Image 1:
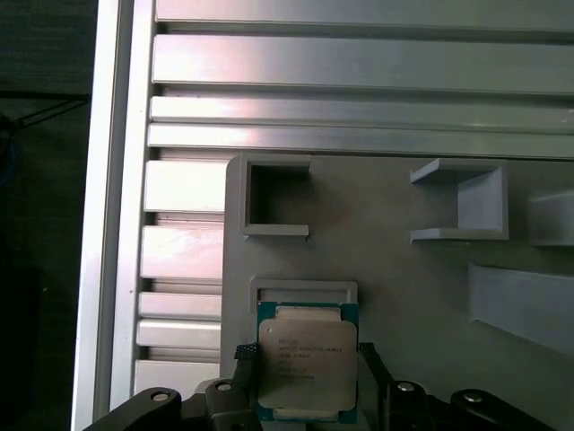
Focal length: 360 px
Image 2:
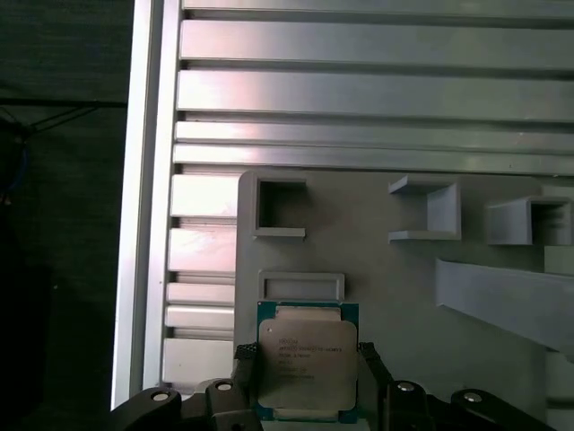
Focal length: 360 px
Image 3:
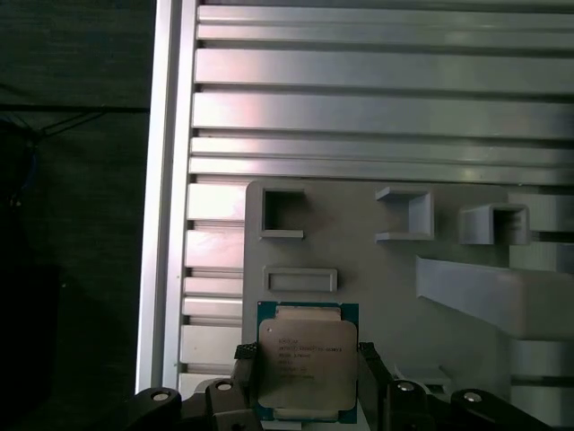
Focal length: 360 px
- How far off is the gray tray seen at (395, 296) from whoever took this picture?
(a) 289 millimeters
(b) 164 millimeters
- a
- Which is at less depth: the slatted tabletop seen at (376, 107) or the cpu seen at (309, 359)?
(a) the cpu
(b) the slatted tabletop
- a
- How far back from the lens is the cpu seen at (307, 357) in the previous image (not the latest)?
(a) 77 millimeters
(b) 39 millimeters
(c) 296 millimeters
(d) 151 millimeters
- d
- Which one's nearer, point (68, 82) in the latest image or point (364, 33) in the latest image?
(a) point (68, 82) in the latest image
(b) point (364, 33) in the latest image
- b
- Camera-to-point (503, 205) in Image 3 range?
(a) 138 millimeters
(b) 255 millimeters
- b
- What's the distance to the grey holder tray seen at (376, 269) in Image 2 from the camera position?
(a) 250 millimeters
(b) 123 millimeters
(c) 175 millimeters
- a
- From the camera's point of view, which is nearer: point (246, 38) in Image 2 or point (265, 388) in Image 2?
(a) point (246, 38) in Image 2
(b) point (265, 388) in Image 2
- b
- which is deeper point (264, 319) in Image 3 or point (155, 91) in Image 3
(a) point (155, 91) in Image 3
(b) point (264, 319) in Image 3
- a
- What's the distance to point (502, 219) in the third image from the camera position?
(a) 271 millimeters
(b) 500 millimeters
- a
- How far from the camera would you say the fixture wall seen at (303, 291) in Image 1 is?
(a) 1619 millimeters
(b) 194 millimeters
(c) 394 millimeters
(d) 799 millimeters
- b
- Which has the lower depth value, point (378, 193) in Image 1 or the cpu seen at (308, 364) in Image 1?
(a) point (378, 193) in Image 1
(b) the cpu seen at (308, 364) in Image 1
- b
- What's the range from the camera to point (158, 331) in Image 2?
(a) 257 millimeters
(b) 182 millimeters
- a
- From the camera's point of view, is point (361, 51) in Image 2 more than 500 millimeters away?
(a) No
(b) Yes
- a
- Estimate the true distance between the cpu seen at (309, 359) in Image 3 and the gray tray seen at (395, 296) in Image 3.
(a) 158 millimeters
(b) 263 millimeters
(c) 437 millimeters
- a
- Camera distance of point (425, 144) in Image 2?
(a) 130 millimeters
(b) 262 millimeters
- b
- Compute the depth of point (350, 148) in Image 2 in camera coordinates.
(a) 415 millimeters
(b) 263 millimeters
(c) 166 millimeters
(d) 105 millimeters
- b
